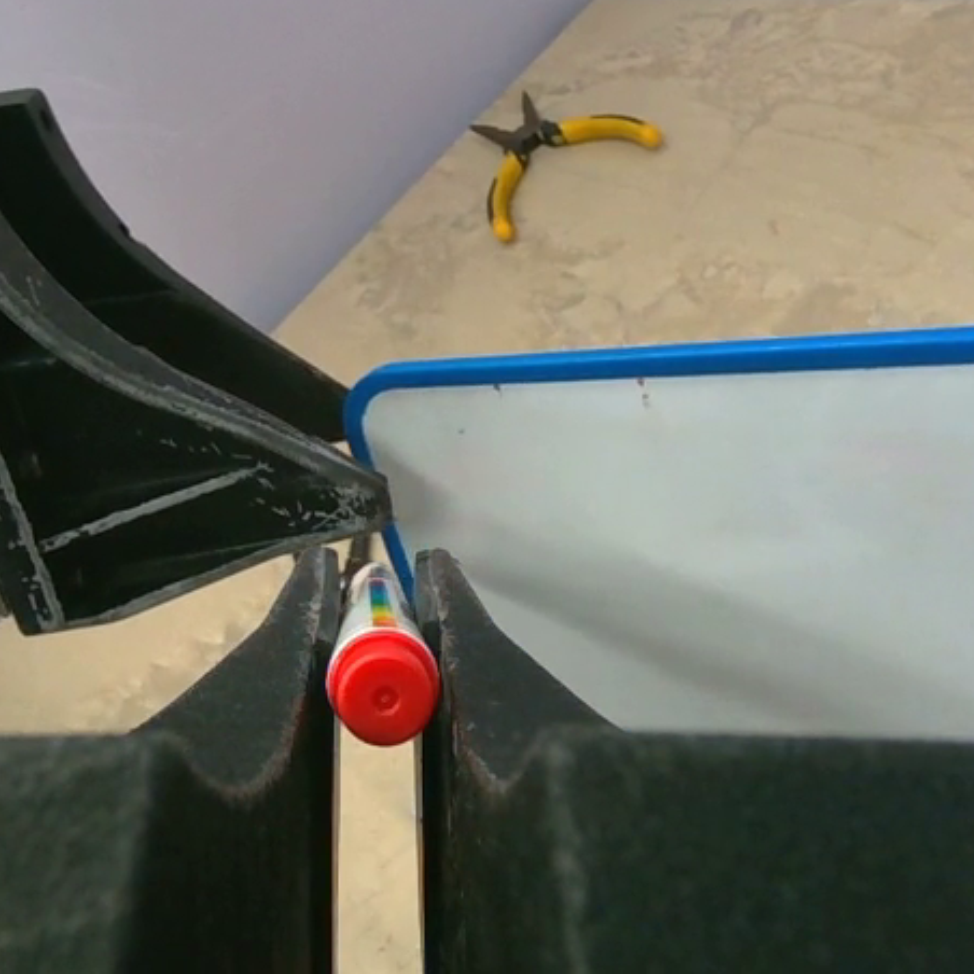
- ok so the small red cap @ (382, 684) and the whiteboard, which one is further away from the camera in this shot
- the whiteboard
- Determine the physical width of the small red cap @ (382, 684). Report lengths in mm.
- 10 mm
